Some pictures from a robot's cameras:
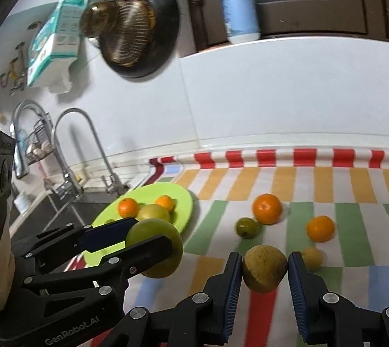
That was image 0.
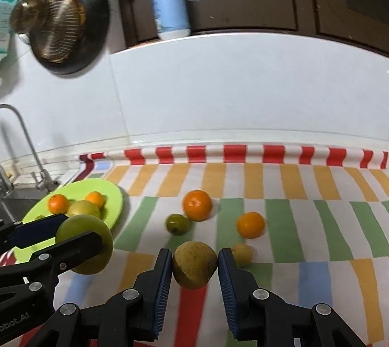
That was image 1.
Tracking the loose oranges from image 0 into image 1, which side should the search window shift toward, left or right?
left
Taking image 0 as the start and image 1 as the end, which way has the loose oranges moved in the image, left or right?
left
